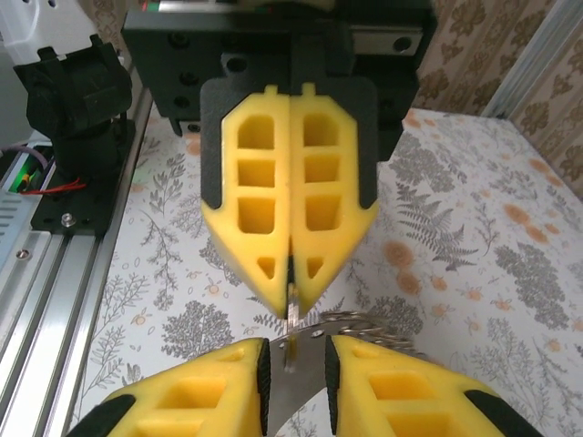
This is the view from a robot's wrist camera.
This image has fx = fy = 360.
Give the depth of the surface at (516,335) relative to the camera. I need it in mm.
Roughly 389 mm.
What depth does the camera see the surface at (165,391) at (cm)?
Roughly 6.6 cm.
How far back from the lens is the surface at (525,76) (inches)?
Roughly 29.2 in.
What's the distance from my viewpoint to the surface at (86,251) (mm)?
Roughly 357 mm.
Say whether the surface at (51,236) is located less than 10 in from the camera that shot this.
No.
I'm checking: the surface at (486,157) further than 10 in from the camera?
Yes.
